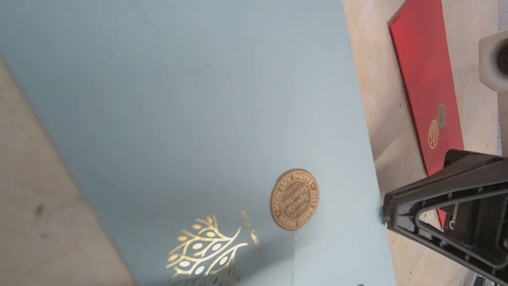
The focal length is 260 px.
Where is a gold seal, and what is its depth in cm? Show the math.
Pixel: (294, 197)
Edge pixels: (279, 226), (309, 173)
Span in the image = √((309 - 279)² + (226 - 173)²) = 61 px
Physical span ≈ 2.5 cm
Distance = focal length × physical span / span in the image = 260 × 2.5 / 61 = 10.7 cm
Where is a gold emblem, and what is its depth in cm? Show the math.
Pixel: (433, 137)
Edge pixels: (433, 119), (433, 148)
Span in the image = 148 - 119 = 29 px
Physical span ≈ 2.5 cm
Distance = focal length × physical span / span in the image = 260 × 2.5 / 29 = 22.4 cm
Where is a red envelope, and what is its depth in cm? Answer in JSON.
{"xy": [417, 25], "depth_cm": 20.1}
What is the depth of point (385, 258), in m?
0.165
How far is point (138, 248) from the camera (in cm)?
7.4
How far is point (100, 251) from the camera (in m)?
0.068
